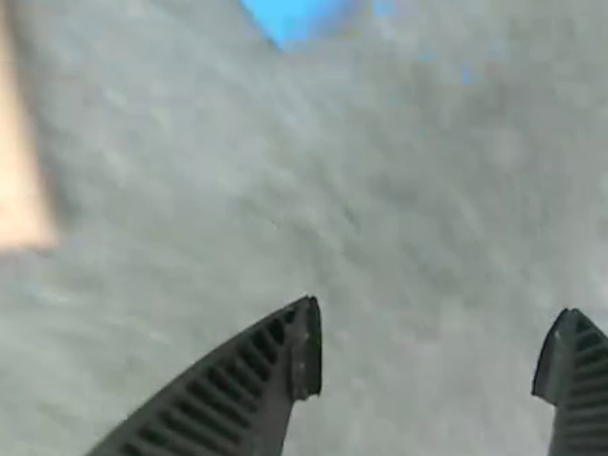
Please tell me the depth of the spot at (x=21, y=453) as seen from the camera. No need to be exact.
19 centimeters.
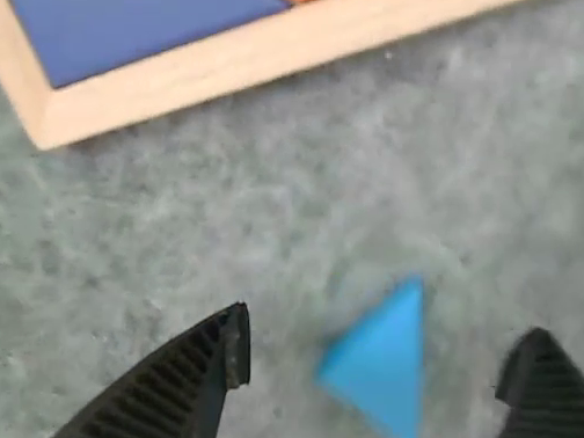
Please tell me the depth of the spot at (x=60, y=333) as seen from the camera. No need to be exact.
14 centimeters.
